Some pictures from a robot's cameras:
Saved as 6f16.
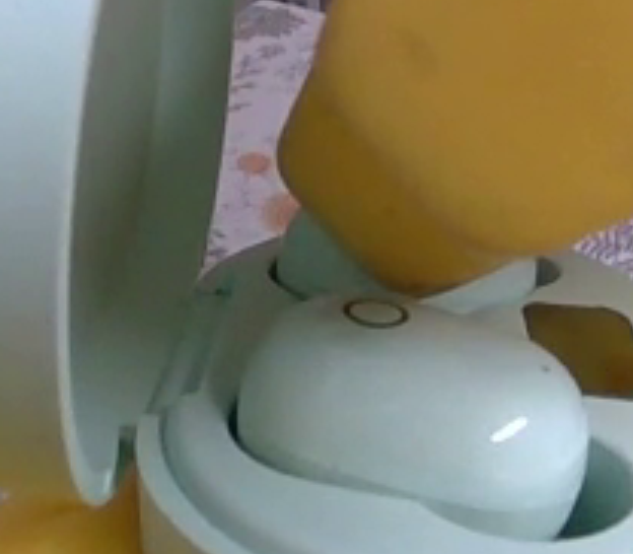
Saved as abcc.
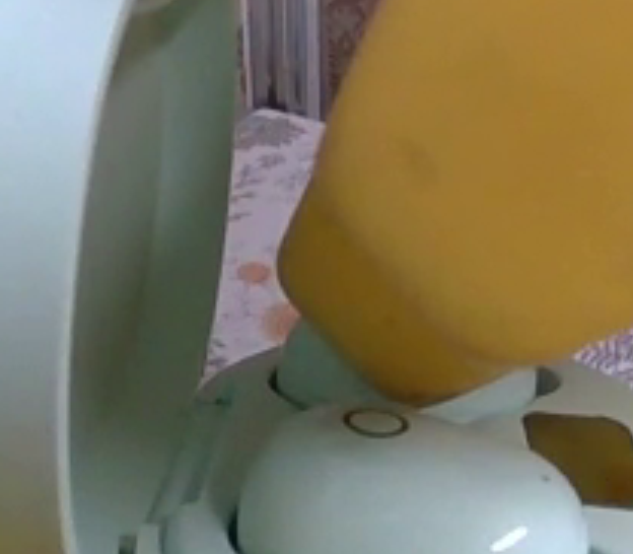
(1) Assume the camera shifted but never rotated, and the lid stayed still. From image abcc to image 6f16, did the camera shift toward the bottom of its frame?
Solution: Yes
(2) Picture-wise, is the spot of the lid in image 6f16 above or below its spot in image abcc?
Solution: Above
